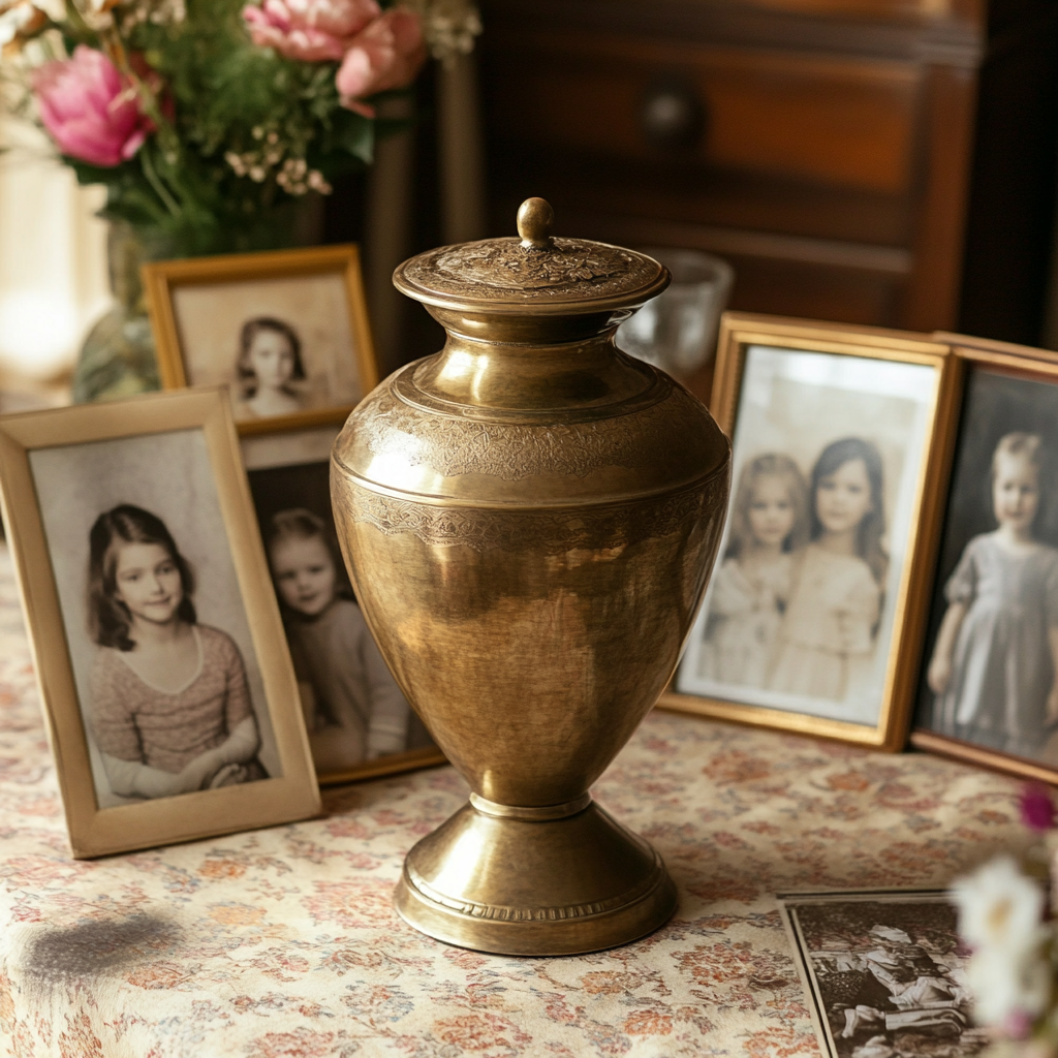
hey which is further back, the clear glass tumbler at x=680, y=313 or the brass urn at x=532, y=574
The clear glass tumbler.

How far away from the viewer does the flower vase at x=122, y=324 sit? Round it.
~1.06 metres.

farther from camera: the ornate embossed lid at x=531, y=274 than pixel x=680, y=763? (yes/no)
No.

Need depth of pixel x=537, y=805 from the camera. Round it.
~0.87 metres.

what is distance between the brass urn at x=532, y=574 and the clear glass tumbler at x=680, y=313
Round it.
~0.43 metres.

Estimate the true distance between the ornate embossed lid at x=531, y=274 and the flower vase at x=122, y=324. Round it.
~0.31 metres.

